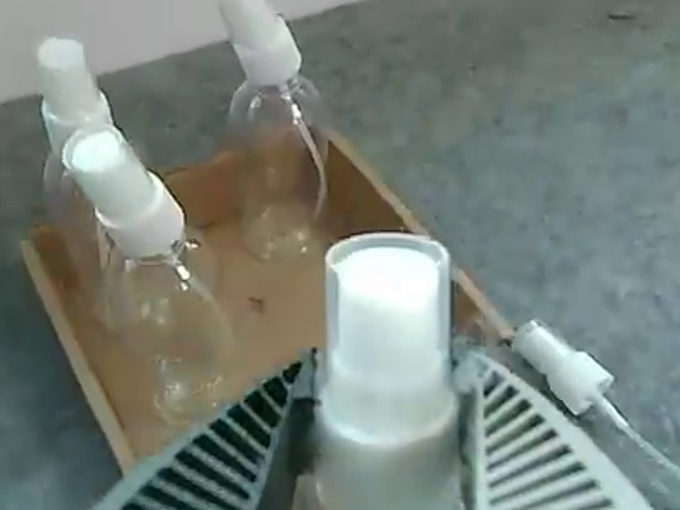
In camera coordinates, the spot at pixel (x=220, y=52) has a depth of 47.4 cm.
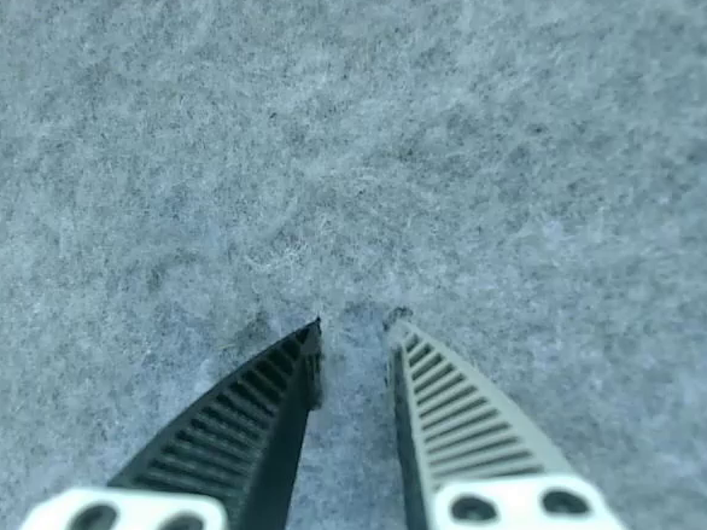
In camera coordinates, the spot at pixel (x=433, y=406) has a depth of 10.0 cm.
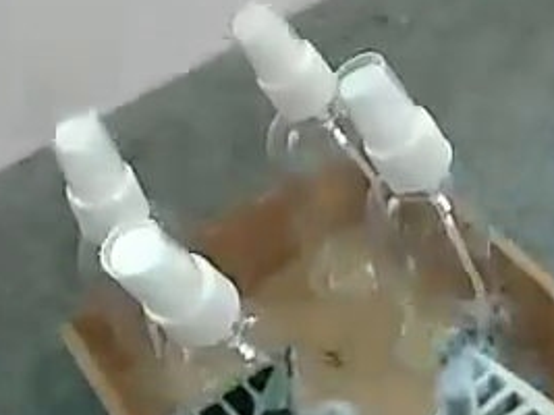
In camera coordinates, the spot at pixel (x=289, y=264) has a depth of 39.4 cm.
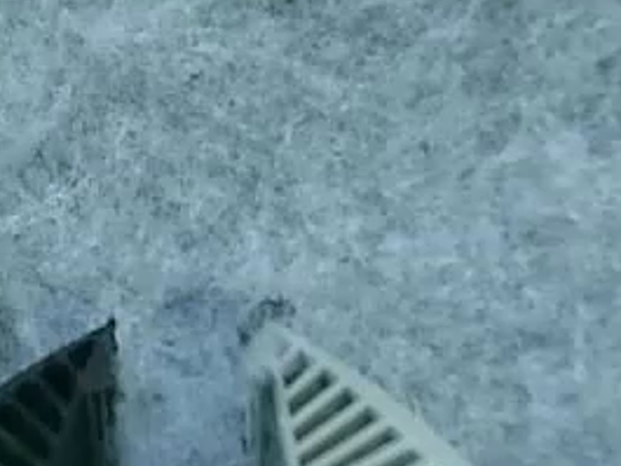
In camera coordinates, the spot at pixel (x=207, y=151) has a depth of 12.9 cm.
